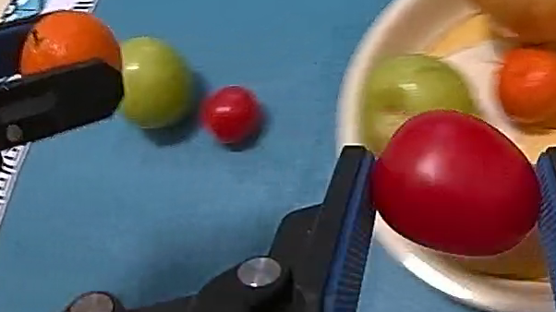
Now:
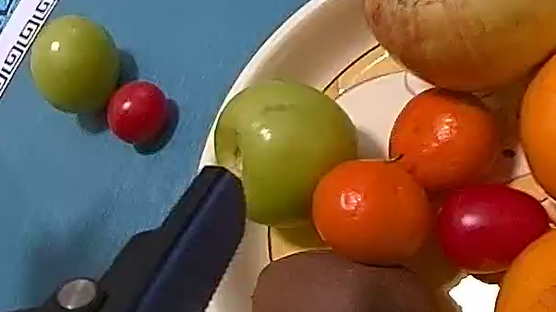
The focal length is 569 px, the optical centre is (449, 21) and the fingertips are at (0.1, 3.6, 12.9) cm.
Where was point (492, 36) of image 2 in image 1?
out of view
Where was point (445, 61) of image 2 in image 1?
[547, 18]
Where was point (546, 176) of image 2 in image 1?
out of view
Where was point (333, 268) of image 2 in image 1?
[503, 166]
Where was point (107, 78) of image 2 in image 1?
[186, 93]
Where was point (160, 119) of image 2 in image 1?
[256, 116]
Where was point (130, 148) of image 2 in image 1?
[222, 149]
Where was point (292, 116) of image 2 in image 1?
[438, 74]
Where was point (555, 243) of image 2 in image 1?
out of view
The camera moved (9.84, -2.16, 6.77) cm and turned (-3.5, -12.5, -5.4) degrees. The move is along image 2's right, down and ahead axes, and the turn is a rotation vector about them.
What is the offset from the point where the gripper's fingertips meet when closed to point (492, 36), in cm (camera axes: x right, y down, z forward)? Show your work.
Same point in image 1: out of view, so can't triangulate
Estimated depth ≈ 16.3 cm
Right of the camera = (x - centre x) · depth / focal length = (492 - 449) · 16.3 / 569 = 1.2 cm
Down from the camera = (y - centre y) · depth / focal length = (36 - 21) · 16.3 / 569 = 0.4 cm
Offset = (right, down, depth) - fingertips = (1.2, 0.4, 16.3) - (0.1, 3.6, 12.9) = (1.1, -3.2, 3.4) cm
Between the fingers? no
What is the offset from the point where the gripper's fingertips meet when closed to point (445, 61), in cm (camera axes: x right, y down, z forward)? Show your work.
Same point in image 1: (547, 18)
Lens distortion: small
Corrected for the turn = (547, 18) rotated by (3.5, 12.5, 5.4) degrees = (684, -2)
Disparity in x = 684 - 445 = 239 px
Pixels from centre = 684 - 449 = 235 px
Depth = (focal length · move right - pixels from centre · move ahead) / disparity = (569 · 9.84 - 235 · 6.77) / 239 = (5598.96 - 1590.95) / 239 = 4008.01 / 239 = 16.8 cm
Right of the camera = (x - centre x) · depth / focal length = (445 - 449) · 16.8 / 569 = -0.1 cm
Down from the camera = (y - centre y) · depth / focal length = (61 - 21) · 16.8 / 569 = 1.2 cm
Offset = (right, down, depth) - fingertips = (-0.1, 1.2, 16.8) - (0.1, 3.6, 12.9) = (-0.2, -2.4, 3.9) cm
Between the fingers? no
